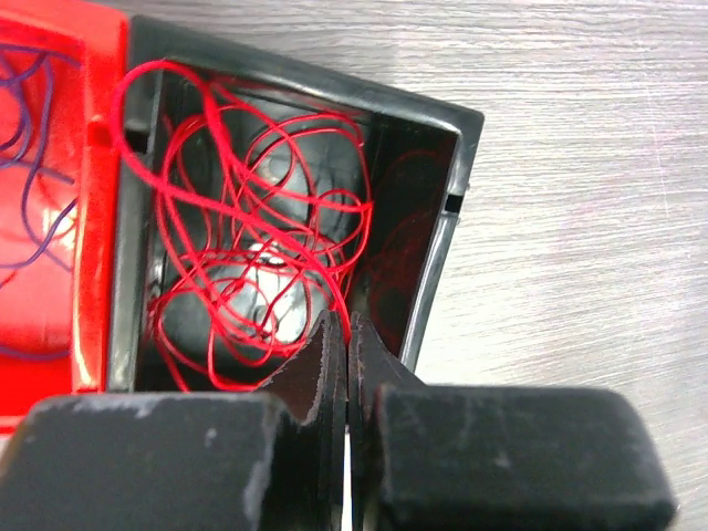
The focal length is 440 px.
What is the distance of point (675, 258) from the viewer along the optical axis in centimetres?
32.5

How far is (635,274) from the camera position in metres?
0.318

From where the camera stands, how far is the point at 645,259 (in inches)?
12.45

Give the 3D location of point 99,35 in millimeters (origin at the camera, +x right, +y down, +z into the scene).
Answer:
(-71, -64, 119)

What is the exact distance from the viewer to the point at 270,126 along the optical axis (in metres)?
0.209

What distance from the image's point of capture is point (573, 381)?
0.337 m

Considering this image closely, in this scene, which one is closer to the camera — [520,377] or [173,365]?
[173,365]

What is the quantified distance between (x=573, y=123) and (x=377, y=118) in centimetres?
16.2

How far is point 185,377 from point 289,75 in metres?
0.167

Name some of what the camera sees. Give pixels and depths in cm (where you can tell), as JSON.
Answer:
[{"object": "black bin", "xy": [448, 188], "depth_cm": 16.5}, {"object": "red bin", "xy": [94, 66], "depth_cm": 12.1}, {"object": "red wires", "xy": [254, 243]}, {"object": "purple strands", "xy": [24, 111]}]

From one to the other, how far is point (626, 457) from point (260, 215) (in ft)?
0.679

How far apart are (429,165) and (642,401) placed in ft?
1.084

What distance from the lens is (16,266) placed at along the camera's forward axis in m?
0.198

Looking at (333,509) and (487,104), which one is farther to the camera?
(487,104)

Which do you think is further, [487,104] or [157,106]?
[487,104]

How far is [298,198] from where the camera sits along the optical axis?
0.683ft

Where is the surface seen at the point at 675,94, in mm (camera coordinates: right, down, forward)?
(206, -111, 276)

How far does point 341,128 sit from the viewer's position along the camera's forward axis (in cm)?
21.8
